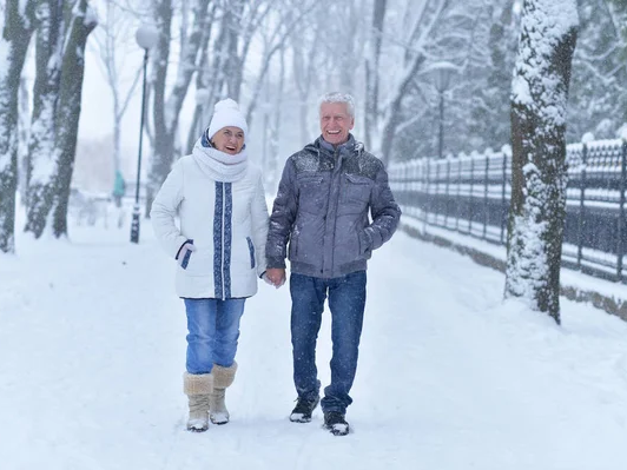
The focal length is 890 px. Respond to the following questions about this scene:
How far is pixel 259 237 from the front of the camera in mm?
5338

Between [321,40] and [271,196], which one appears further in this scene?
[271,196]

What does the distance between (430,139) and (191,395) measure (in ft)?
111

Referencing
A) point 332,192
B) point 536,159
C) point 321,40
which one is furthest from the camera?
point 321,40

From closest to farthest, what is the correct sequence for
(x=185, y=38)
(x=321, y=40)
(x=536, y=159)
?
(x=536, y=159) < (x=185, y=38) < (x=321, y=40)

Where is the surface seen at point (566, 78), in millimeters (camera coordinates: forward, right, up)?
(9385, 2655, 1646)

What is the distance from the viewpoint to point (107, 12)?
40.5 meters

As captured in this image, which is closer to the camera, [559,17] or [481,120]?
[559,17]

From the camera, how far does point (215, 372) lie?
543 cm

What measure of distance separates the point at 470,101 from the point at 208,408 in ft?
103

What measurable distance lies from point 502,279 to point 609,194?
3.28m

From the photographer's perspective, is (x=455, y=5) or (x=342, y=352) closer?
(x=342, y=352)

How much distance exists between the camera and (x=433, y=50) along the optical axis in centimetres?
3378

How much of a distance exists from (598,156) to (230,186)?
290 inches

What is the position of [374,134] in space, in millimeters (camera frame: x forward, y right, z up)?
(29498, 2006, 3311)

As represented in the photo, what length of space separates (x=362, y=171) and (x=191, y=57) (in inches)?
777

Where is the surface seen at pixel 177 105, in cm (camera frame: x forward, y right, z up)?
(2376, -363, 346)

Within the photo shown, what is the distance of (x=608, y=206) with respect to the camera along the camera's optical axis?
35.3 ft

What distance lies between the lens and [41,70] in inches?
591

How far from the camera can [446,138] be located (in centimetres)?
3738

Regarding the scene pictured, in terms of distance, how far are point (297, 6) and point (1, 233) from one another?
2390 centimetres

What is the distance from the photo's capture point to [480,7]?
33.6m

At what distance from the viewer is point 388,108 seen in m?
28.7
